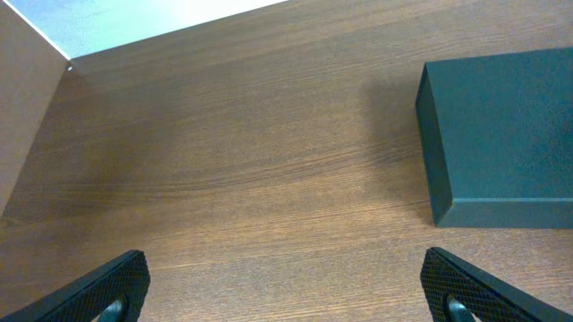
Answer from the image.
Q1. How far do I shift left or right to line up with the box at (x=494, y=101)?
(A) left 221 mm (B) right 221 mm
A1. B

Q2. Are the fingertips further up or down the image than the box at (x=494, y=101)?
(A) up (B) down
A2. B

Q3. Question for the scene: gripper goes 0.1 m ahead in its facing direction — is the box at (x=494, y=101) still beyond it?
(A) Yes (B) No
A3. A

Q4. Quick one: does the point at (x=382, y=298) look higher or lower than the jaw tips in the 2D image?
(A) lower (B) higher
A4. A

